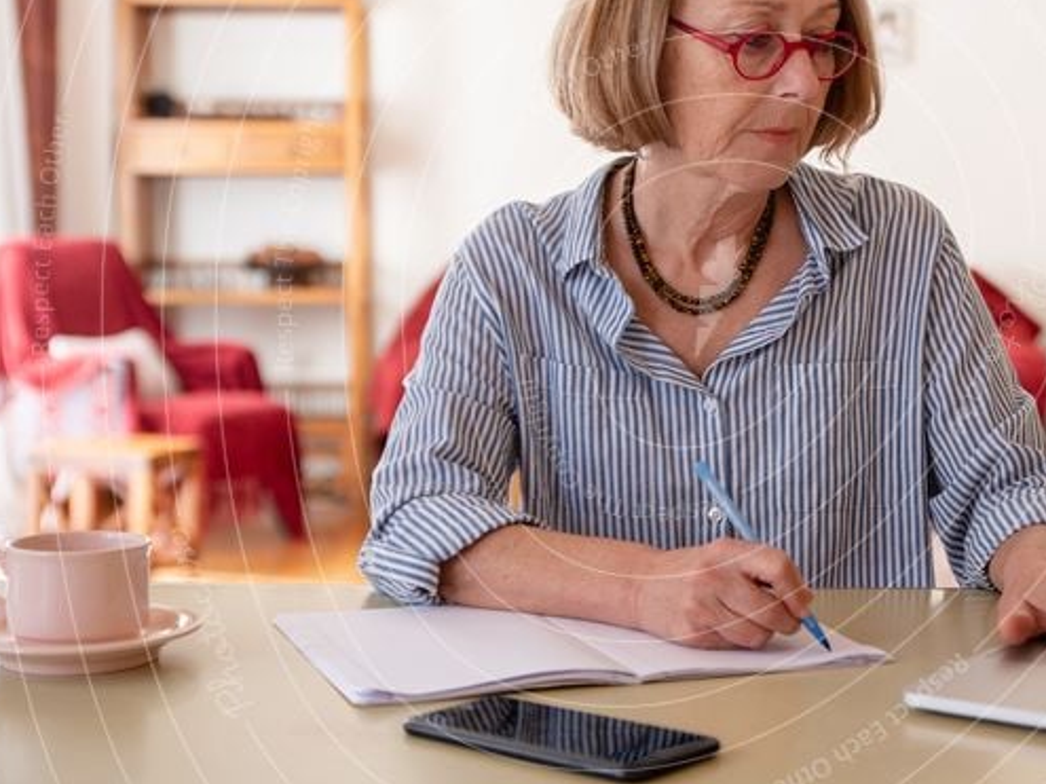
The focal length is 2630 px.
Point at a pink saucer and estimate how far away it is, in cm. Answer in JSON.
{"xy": [75, 654], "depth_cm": 151.8}
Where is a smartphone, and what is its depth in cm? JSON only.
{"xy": [565, 738], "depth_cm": 138.1}
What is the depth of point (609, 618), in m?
1.655
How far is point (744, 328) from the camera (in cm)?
201.1
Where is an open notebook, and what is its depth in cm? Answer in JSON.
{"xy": [518, 654], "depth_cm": 155.7}
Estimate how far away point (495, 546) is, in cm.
171.8
